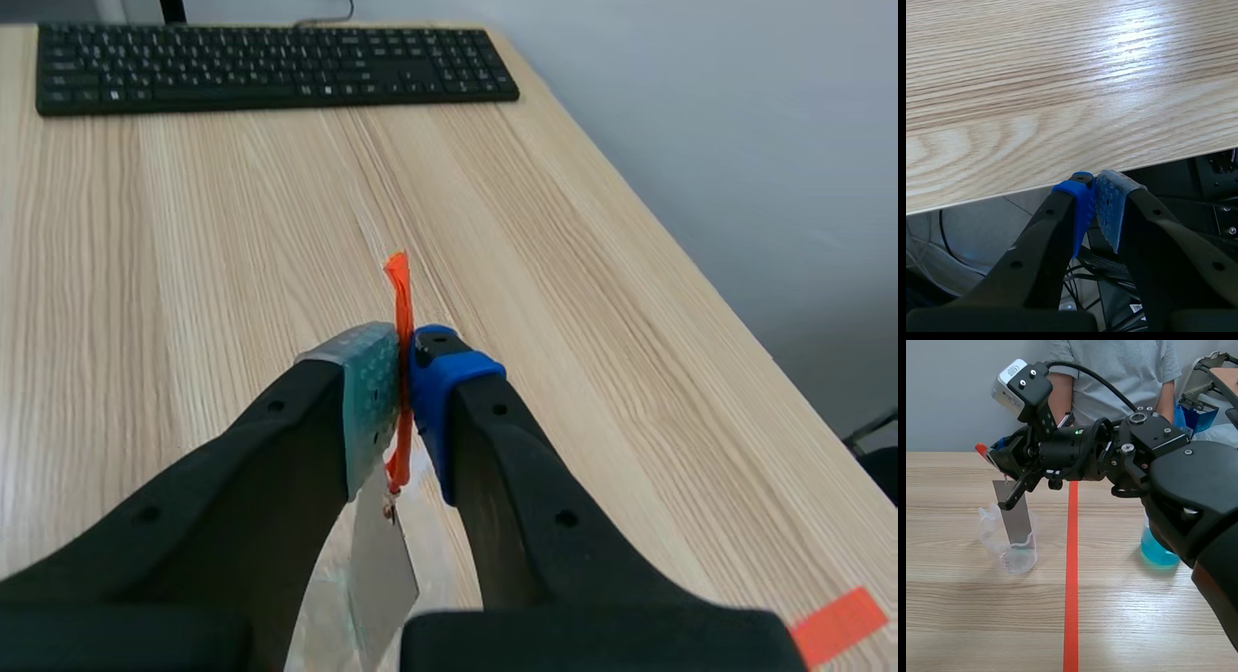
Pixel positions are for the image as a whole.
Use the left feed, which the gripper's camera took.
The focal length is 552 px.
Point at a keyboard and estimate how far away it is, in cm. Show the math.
Position in the image: (266, 63)
Edges: (36, 69), (507, 69)
Apparent span = 507 - 36 = 471 px
Real span ≈ 41.7 cm
Distance from the camera = focal length * real span / apparent span = 552 * 41.7 / 471 = 48.9 cm
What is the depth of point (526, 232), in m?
0.447
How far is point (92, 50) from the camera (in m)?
0.460
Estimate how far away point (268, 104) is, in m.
0.478
